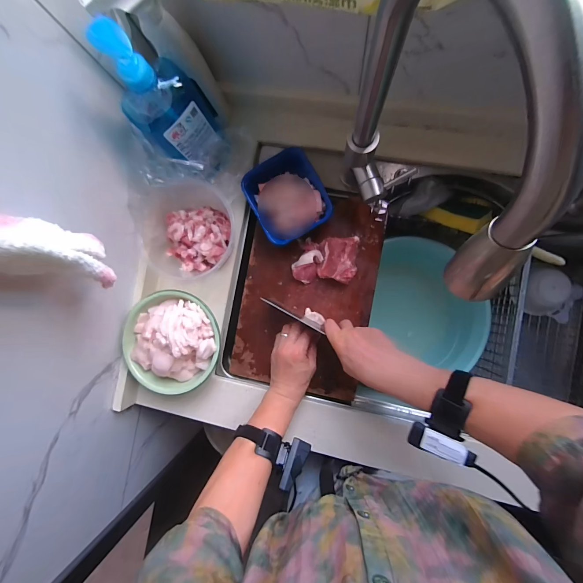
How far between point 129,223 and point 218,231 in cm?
14.4

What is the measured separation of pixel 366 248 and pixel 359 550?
420 millimetres

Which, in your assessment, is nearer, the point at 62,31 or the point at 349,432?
the point at 62,31

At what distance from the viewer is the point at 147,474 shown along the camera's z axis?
0.704 m

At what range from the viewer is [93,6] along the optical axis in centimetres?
30.7

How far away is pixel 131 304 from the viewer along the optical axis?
517 millimetres

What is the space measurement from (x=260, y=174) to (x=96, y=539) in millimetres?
759

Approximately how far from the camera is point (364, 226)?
0.531 meters

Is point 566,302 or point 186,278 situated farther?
point 566,302

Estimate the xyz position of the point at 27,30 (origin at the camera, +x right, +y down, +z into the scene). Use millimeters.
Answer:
(-269, -266, 293)

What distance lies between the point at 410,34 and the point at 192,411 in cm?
67.6

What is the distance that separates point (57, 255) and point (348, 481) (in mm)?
467

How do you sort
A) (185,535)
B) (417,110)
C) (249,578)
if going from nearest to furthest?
(249,578), (185,535), (417,110)

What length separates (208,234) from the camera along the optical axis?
516 mm

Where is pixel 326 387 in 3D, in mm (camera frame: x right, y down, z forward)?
(66, 179, 534)

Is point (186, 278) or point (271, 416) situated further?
point (186, 278)

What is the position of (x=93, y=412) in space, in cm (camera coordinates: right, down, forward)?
(-33.4, 20.5, 48.5)

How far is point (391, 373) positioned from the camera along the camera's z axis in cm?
38.0

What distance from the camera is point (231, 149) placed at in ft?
1.629

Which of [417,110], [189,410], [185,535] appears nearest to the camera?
[185,535]

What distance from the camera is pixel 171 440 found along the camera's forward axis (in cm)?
80.5

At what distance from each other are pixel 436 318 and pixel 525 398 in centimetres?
36.7

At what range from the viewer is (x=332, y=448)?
51.2 cm
